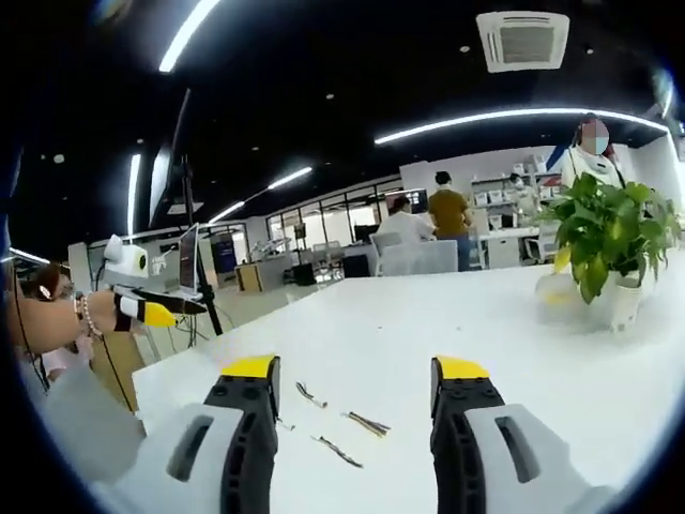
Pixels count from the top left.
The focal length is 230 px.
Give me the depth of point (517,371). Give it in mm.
roughly 264 mm
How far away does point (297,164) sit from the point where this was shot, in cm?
roughly 420.1 cm
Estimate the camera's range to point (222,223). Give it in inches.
roughly 208.3 in
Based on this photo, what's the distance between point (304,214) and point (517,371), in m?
roughly 5.797 m
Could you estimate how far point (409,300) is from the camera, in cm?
roughly 75.5 cm
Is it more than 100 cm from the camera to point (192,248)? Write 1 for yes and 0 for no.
0
